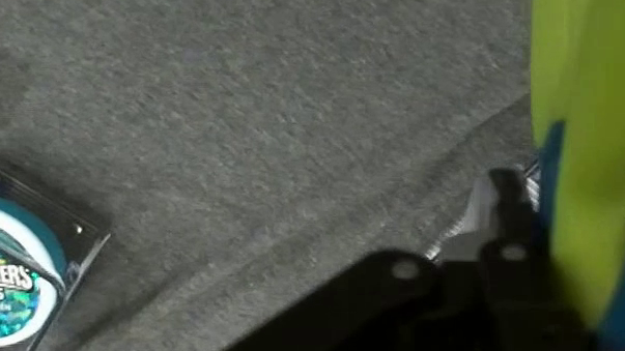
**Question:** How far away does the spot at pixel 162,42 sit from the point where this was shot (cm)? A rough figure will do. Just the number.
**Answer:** 39

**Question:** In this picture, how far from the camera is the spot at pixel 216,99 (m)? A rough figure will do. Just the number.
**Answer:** 0.40

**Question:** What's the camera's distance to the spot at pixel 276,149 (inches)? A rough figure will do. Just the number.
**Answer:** 16

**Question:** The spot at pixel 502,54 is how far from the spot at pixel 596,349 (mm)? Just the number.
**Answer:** 287

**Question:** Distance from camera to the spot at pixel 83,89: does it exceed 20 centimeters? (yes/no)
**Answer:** yes

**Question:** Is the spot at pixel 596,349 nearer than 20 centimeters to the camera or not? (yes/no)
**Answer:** yes

